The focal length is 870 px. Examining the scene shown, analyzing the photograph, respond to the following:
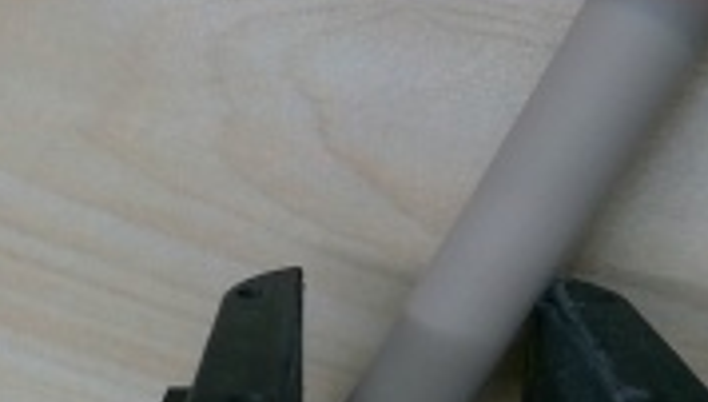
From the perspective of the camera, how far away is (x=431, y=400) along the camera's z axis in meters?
0.09

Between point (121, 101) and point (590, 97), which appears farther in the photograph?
point (121, 101)

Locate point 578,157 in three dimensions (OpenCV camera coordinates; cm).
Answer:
(2.3, -0.4, 8.8)

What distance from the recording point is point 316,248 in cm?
12.1

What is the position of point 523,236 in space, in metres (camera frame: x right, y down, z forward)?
(0.017, 0.004, 0.088)

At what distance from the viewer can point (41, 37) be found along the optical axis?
5.51 inches

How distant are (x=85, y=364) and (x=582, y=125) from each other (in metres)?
0.08

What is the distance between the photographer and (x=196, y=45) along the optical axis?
13.3 centimetres

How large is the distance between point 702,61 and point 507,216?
0.05 m

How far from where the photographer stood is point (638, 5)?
89mm

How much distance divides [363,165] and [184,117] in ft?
0.09

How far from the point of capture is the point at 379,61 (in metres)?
0.13

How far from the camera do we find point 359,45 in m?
0.13

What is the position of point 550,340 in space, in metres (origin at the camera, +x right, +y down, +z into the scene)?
(0.019, 0.014, 0.085)

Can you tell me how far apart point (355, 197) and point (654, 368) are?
2.26 inches

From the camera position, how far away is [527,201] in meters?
0.09

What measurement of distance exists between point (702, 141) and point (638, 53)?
1.24 inches

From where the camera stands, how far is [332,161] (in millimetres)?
124

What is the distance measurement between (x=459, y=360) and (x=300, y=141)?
0.163 feet

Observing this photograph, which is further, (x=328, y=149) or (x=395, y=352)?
(x=328, y=149)
